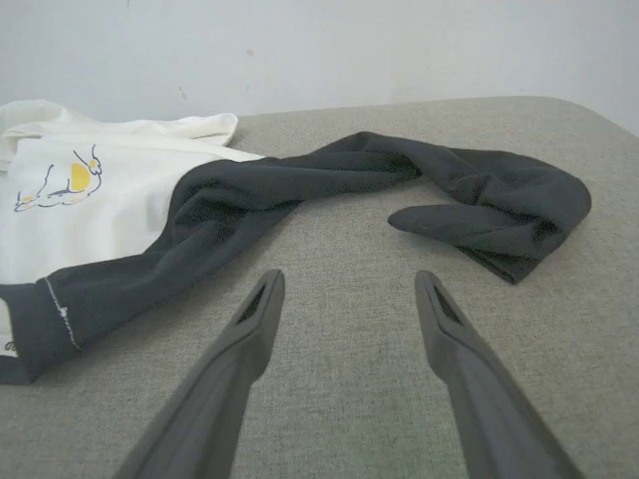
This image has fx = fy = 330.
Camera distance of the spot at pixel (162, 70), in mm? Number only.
528
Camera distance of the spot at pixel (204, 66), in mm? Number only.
520
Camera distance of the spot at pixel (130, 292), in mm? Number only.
157
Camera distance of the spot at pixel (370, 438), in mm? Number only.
128
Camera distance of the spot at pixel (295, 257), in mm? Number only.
193
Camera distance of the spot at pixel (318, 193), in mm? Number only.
218
